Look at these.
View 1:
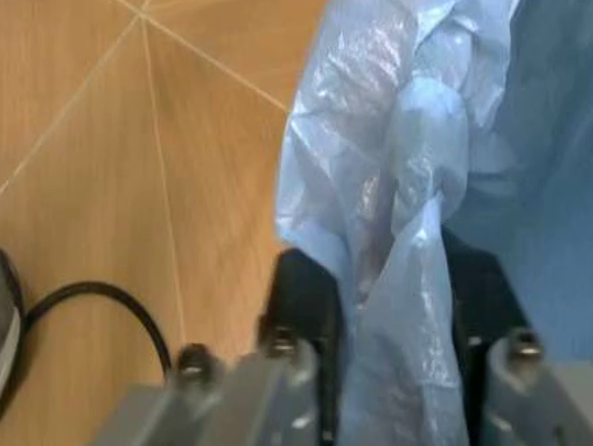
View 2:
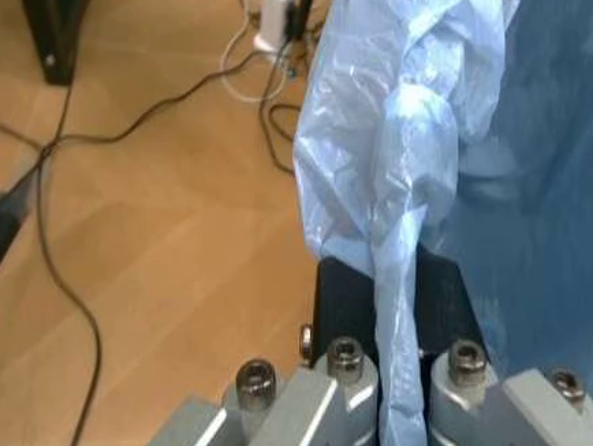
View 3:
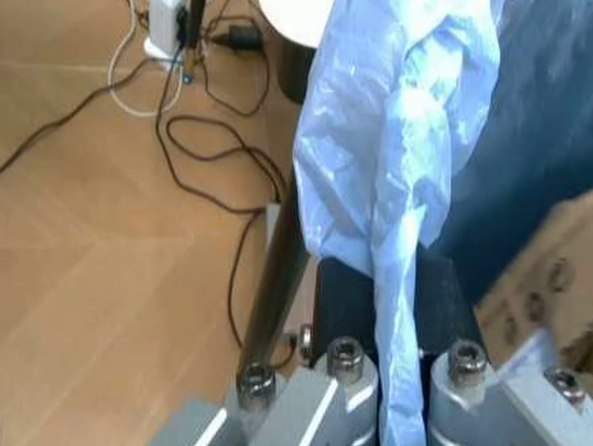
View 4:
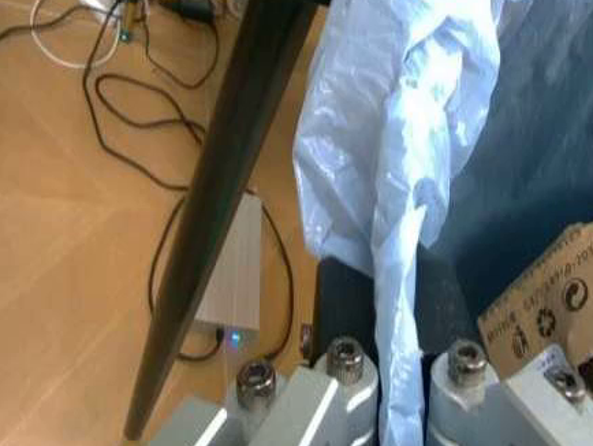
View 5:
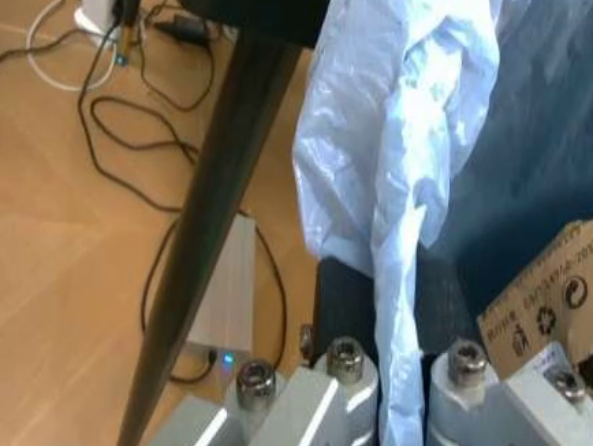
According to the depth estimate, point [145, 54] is 1216 mm from the camera.
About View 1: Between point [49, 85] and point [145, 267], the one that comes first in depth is point [145, 267].
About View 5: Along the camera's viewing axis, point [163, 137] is 1119 mm out.
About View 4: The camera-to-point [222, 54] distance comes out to 1269 mm.
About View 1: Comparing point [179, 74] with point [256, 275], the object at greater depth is point [179, 74].
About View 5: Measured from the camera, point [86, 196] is 975 mm away.
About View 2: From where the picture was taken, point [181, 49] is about 1268 mm away.
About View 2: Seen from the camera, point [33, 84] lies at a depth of 1140 mm.
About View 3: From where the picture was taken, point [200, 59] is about 1299 mm away.
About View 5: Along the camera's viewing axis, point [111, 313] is 886 mm out.
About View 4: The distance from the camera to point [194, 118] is 1135 mm.
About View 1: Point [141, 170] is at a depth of 359 mm.
